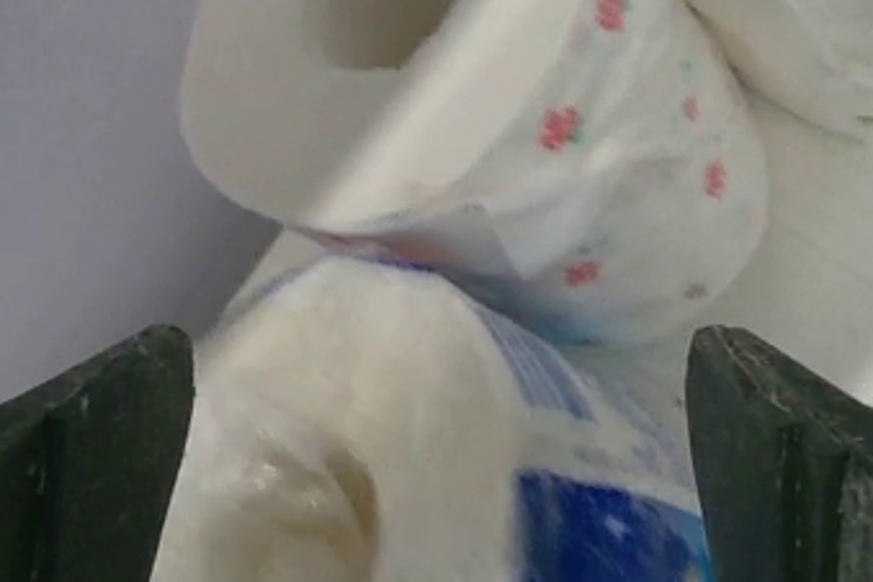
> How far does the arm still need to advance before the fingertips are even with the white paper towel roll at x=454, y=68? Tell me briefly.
Looks like 0.065 metres.
